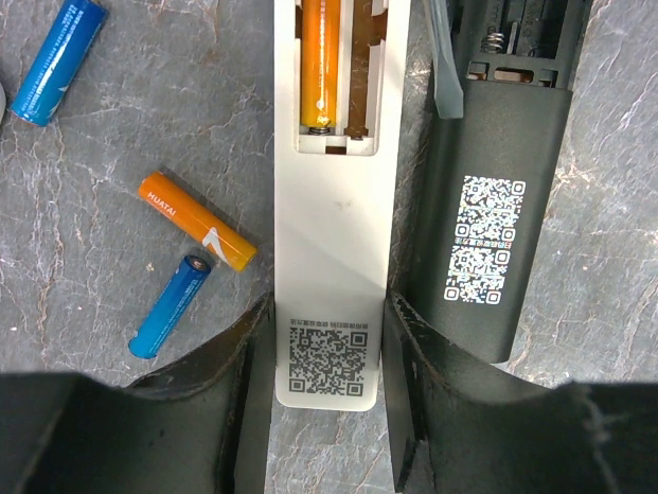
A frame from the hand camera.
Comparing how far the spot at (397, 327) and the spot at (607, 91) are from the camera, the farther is the spot at (607, 91).
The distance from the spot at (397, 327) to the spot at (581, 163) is 86 mm.
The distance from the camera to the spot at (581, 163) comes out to 135 mm.
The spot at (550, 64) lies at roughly 116 mm from the camera.
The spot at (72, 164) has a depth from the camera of 142 mm.
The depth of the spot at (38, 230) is 150 mm.
